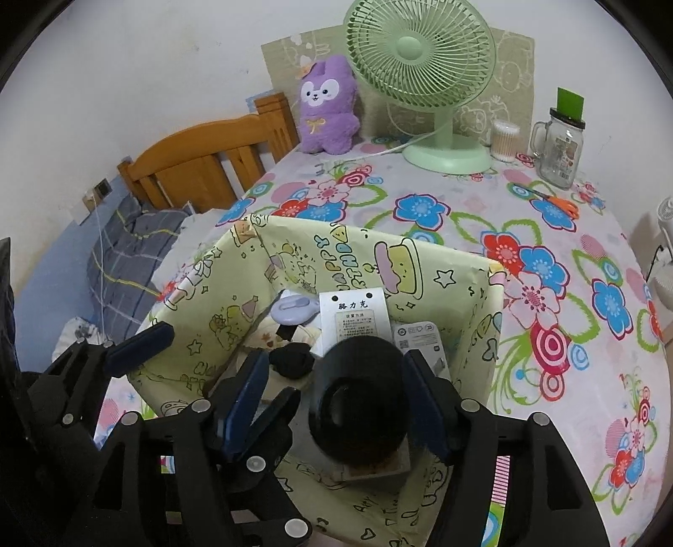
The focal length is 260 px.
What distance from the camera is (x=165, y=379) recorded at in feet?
0.48

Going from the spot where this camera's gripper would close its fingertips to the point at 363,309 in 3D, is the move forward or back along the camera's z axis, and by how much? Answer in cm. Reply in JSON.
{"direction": "forward", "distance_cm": 3.8}

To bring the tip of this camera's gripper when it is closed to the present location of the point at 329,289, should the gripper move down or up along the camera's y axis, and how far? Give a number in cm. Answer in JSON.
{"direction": "up", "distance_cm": 3.6}

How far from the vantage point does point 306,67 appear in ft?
1.35

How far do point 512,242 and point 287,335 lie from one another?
279 mm

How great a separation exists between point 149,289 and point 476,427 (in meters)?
0.90

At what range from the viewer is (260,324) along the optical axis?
23.6 cm

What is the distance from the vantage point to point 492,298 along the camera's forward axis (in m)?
0.12

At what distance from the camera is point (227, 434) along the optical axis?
0.06 m

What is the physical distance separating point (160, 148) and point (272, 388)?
0.98 metres

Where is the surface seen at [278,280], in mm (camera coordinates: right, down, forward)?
(-55, -8, 250)

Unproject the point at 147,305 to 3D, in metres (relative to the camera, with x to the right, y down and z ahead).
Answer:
(-0.598, 0.054, 0.671)

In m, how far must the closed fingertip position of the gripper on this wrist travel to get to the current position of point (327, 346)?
0.03

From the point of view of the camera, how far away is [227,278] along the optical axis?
0.651ft

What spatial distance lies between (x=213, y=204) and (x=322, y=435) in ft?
3.12

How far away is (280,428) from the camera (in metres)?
0.09

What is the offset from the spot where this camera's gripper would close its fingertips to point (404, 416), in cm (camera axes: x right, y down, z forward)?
(3.4, 2.7, -1.5)

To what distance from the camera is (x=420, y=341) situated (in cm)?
14.6

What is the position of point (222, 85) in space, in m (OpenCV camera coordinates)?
(-0.308, -0.557, 0.500)

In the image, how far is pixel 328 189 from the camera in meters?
0.40

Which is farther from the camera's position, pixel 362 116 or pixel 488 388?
pixel 362 116

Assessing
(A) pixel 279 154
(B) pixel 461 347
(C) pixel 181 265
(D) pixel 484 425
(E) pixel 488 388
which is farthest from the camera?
(A) pixel 279 154

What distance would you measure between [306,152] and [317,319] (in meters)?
0.44

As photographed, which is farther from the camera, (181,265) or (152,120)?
(152,120)

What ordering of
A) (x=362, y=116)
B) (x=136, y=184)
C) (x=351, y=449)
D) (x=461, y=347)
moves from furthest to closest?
(x=136, y=184) → (x=362, y=116) → (x=461, y=347) → (x=351, y=449)

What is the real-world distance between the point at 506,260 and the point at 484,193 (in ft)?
0.47
